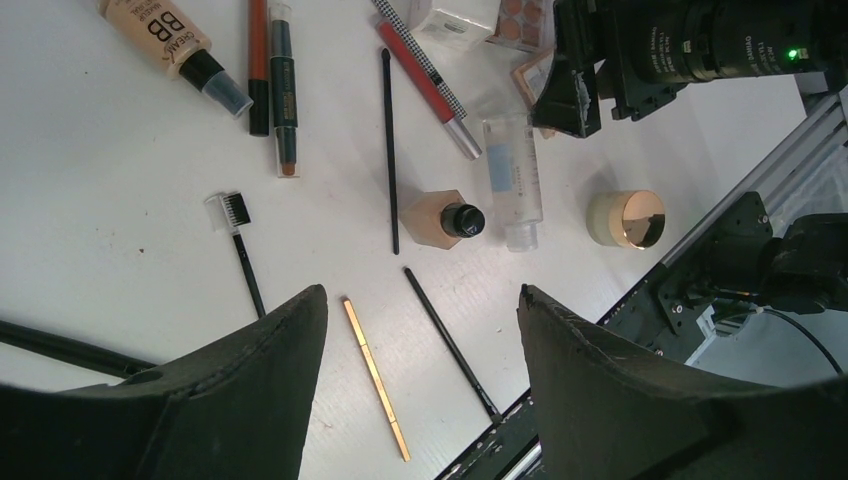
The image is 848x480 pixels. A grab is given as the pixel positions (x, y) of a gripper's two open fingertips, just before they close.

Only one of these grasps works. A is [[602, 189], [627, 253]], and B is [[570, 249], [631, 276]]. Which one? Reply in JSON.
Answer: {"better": "A", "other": "misses"}

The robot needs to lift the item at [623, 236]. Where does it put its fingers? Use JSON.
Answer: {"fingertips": [[616, 257], [620, 181]]}

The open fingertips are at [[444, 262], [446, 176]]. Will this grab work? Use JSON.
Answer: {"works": true}

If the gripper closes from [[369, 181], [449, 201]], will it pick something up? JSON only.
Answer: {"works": false, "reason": "finger_hits_object"}

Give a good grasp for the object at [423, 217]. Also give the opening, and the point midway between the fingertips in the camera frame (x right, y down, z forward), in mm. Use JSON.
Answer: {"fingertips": [[443, 185], [451, 256]], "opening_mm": 50, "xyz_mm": [15, -14, 304]}

